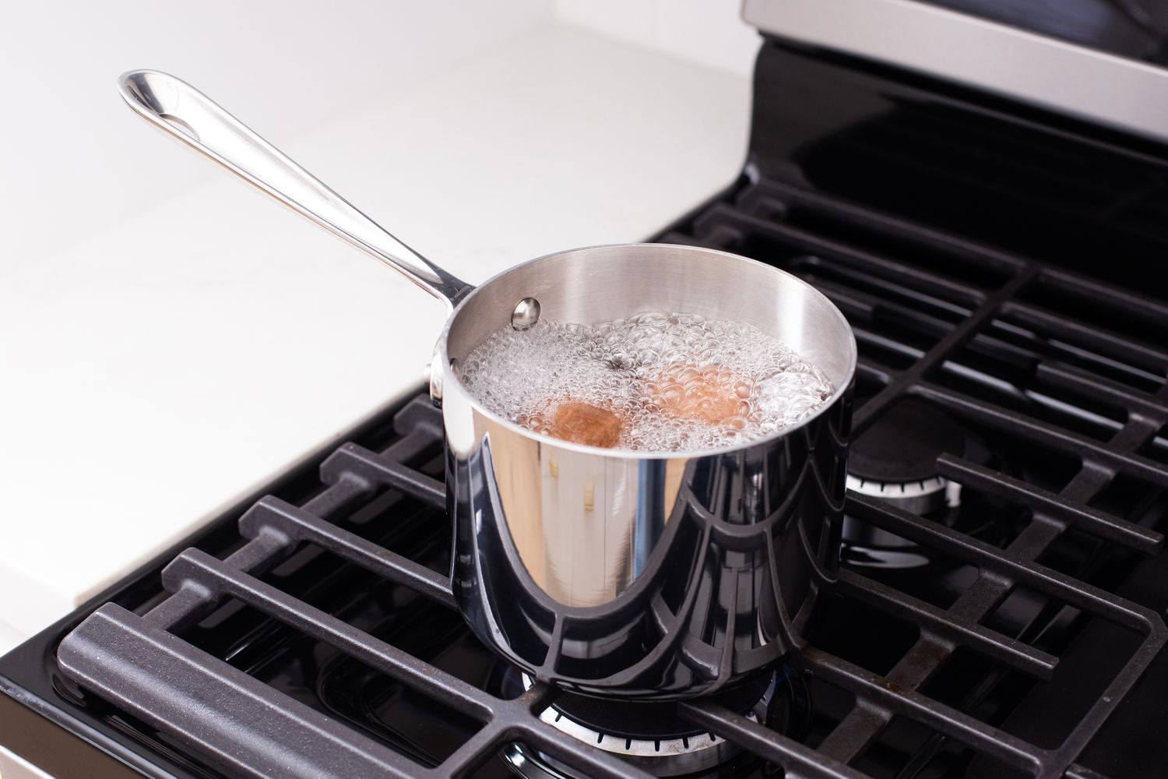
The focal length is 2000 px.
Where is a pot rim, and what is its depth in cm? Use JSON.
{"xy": [638, 453], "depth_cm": 71.7}
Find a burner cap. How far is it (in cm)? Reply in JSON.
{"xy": [905, 444], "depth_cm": 98.6}
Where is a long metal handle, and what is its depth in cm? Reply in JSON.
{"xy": [272, 172], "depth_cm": 84.8}
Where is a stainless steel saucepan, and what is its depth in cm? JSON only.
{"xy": [586, 508], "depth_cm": 73.1}
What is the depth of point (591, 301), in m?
0.85
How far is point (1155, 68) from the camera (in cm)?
101.7
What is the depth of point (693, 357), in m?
0.83
